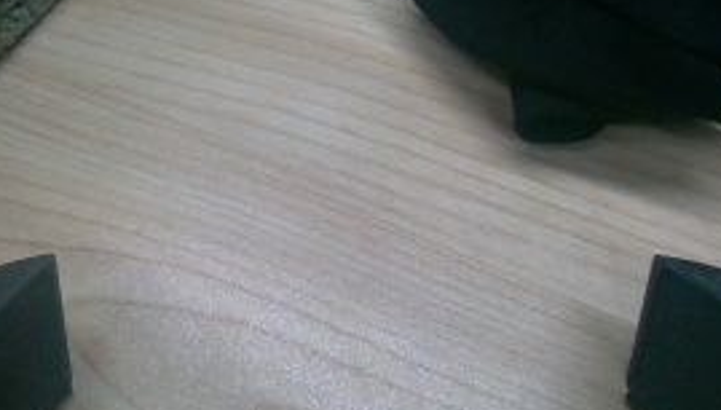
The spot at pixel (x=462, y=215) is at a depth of 0.113 m.
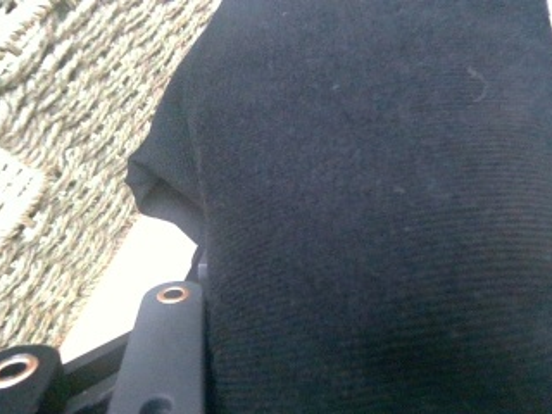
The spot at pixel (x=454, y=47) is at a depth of 0.066 m.
